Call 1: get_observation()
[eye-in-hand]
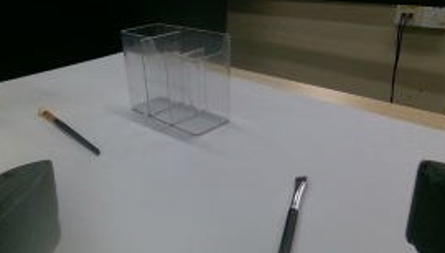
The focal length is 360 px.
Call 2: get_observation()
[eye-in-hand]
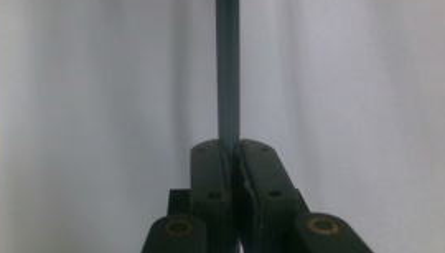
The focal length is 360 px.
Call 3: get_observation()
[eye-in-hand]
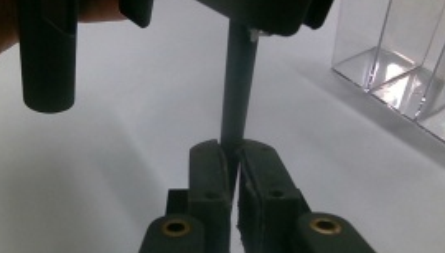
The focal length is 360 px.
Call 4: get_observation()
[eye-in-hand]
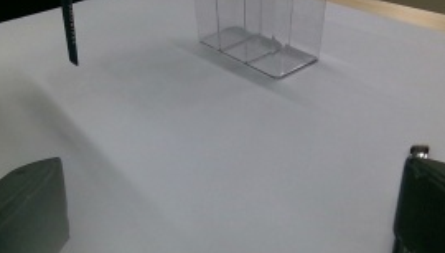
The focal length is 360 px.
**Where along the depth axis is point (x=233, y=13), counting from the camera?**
0.335 meters

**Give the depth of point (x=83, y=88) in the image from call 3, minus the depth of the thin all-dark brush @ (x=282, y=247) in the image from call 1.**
0.079 meters

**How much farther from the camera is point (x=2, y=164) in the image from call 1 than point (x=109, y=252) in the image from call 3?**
0.148 meters

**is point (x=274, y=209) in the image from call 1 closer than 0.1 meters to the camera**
nope

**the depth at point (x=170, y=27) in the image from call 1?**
0.444 meters

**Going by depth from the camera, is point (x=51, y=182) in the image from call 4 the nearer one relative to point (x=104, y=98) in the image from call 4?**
yep

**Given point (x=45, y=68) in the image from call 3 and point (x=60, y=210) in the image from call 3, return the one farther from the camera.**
point (x=60, y=210) in the image from call 3

